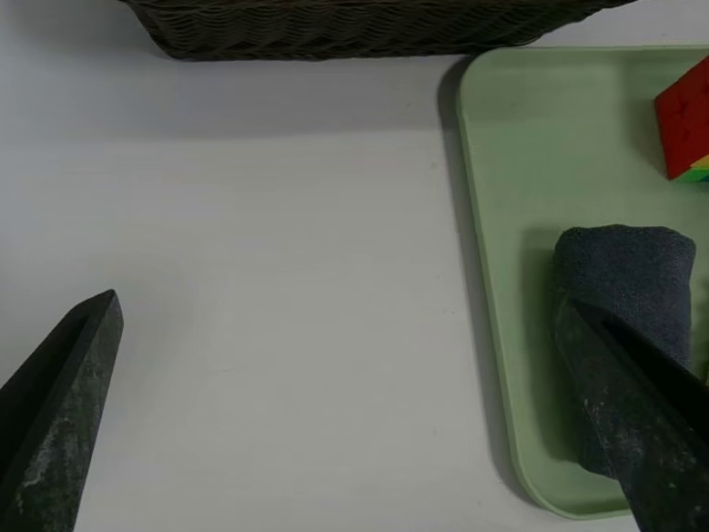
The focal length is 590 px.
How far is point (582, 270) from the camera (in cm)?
29.5
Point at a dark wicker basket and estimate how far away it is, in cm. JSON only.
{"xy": [202, 28], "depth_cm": 29.4}
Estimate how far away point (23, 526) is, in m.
0.076
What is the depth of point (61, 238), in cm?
30.8
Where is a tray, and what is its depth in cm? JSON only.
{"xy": [562, 148], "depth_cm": 34.8}
